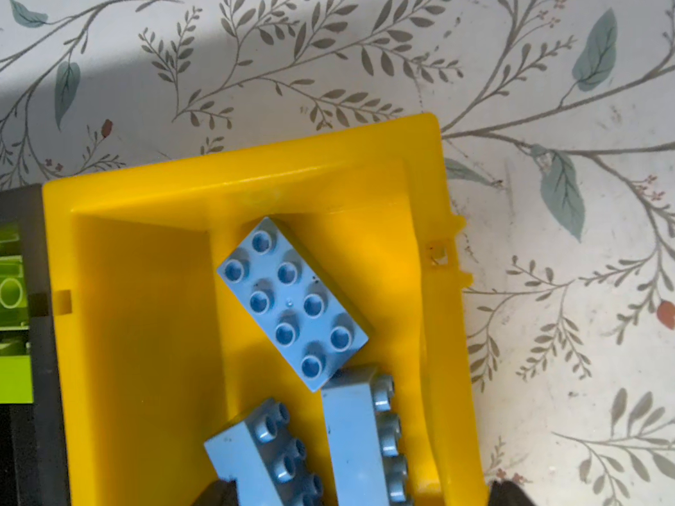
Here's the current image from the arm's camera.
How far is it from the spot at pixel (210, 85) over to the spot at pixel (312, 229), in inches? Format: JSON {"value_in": 3.3}
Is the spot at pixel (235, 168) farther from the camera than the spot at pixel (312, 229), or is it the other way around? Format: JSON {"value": "spot at pixel (312, 229)"}
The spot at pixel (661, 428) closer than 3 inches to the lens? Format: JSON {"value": false}
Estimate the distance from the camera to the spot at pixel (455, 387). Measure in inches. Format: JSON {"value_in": 4.3}
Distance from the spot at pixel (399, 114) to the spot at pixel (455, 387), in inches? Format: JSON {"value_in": 4.8}
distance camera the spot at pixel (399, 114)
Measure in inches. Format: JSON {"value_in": 7.5}
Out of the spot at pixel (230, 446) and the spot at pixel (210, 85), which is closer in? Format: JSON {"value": "spot at pixel (230, 446)"}
